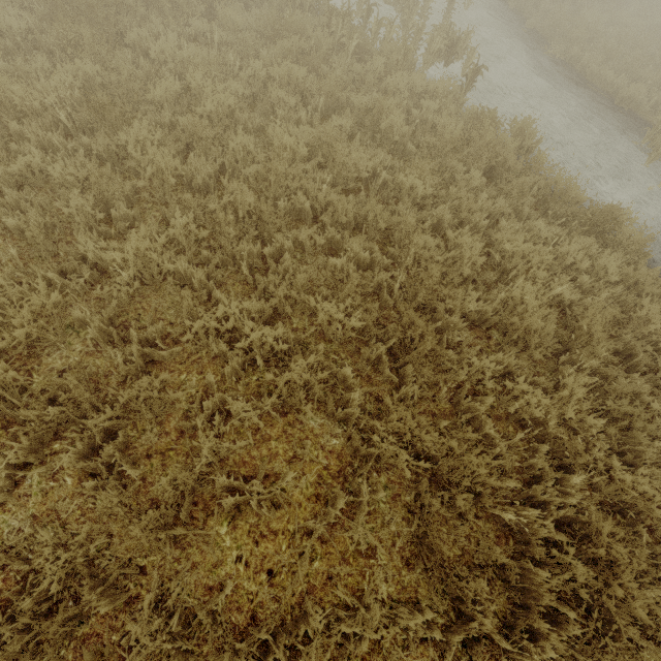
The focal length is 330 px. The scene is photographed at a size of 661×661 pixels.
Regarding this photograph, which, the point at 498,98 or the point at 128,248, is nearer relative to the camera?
the point at 128,248

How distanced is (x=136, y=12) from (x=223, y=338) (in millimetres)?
6637

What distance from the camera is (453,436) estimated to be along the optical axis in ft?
11.0

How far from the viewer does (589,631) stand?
8.59ft

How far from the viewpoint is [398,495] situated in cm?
314

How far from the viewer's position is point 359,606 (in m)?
2.45

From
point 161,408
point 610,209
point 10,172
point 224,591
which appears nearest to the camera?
point 224,591

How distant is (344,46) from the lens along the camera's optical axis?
7.18 meters

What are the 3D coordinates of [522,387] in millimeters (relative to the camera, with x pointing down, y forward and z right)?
(605, 3488, 2022)

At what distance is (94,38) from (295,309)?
533 centimetres

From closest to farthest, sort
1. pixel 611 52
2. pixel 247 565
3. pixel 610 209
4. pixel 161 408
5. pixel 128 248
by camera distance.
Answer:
pixel 247 565 → pixel 161 408 → pixel 128 248 → pixel 610 209 → pixel 611 52

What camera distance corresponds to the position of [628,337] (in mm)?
4395

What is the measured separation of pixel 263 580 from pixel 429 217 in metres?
4.60

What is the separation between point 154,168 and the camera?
3945mm

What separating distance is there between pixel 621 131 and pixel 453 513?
10.9 meters

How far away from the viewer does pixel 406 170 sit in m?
4.66

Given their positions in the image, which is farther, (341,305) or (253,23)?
(253,23)

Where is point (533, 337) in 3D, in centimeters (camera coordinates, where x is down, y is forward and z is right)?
(8, 396, 243)

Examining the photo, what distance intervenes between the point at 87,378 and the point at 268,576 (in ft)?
7.89

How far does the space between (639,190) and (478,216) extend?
5423 millimetres

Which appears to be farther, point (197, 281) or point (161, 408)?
point (197, 281)

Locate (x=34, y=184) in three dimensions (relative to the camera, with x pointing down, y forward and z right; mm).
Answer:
(-1807, 4086, -3658)

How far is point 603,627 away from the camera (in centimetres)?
284
